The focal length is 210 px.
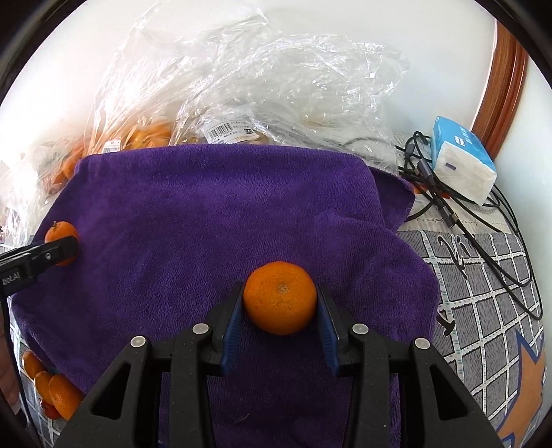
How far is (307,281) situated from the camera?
107 millimetres

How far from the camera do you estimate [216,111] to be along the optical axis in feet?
0.626

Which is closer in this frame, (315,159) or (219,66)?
(315,159)

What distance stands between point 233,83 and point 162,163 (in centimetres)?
12.3

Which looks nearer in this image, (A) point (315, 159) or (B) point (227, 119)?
(A) point (315, 159)

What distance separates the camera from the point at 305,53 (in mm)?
157

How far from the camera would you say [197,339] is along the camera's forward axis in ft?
0.224

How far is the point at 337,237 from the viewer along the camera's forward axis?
0.430 feet

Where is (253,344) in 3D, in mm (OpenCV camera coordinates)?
(-15, 62, 108)

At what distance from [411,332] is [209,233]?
0.482 feet

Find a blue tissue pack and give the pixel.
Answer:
[462,165]

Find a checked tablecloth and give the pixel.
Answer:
[483,310]

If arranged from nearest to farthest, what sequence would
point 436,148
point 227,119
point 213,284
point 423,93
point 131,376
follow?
point 131,376 < point 213,284 < point 227,119 < point 436,148 < point 423,93

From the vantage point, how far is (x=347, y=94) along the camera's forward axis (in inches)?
7.74

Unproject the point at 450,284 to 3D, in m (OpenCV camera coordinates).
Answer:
(0.135, 0.040, 0.126)

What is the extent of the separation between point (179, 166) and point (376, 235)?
0.174 meters

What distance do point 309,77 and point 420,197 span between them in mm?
178

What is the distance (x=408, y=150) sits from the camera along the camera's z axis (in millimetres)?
233

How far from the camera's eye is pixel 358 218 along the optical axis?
13.2 cm
